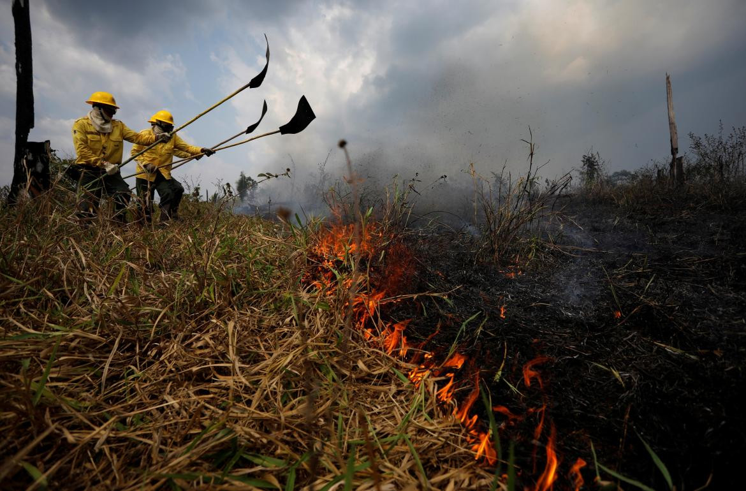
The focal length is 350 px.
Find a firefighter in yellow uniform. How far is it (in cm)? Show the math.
Location: (102, 154)
Edges: (95, 214), (104, 92)
Span in the image = sqrt((104 - 95)^2 + (214 - 92)^2) = 122 px
Actual span ≈ 129.8 cm
Depth = focal length * actual span / span in the image = 350 * 129.8 / 122 = 372.4 cm
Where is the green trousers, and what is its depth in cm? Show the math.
Location: (164, 194)
Edges: (135, 179), (178, 209)
Span in the image = sqrt((178 - 135)^2 + (209 - 179)^2) = 52 px
Actual span ≈ 65.4 cm
Depth = focal length * actual span / span in the image = 350 * 65.4 / 52 = 440.2 cm
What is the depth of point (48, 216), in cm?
216.1
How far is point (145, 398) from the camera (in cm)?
153.0
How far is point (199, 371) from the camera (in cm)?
164.8
